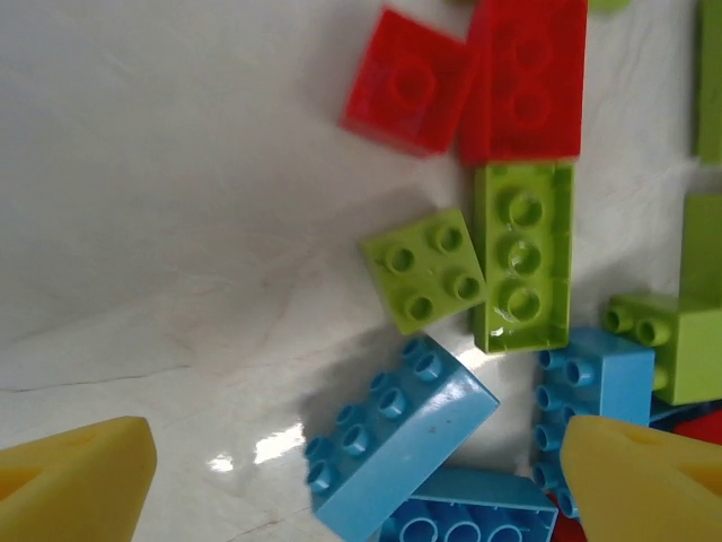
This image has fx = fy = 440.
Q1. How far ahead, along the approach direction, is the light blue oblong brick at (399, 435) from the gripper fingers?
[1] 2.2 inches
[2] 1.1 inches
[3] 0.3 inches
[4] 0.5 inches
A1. 2

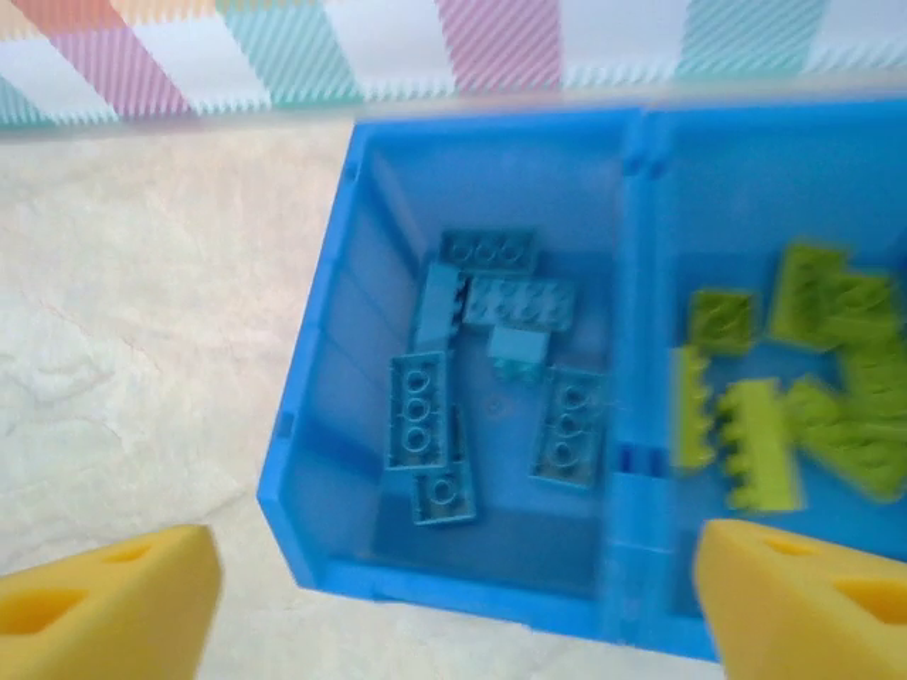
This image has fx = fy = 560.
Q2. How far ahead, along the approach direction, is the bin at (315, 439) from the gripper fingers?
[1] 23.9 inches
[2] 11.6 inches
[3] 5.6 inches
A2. 3

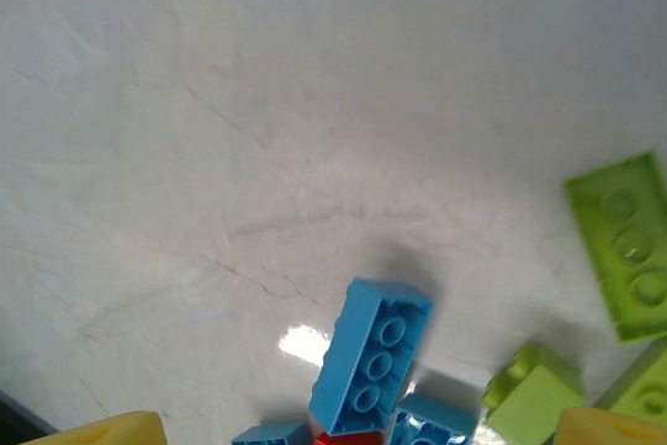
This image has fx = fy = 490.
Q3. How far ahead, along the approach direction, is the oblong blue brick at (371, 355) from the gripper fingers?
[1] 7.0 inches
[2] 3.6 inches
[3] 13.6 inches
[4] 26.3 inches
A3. 2

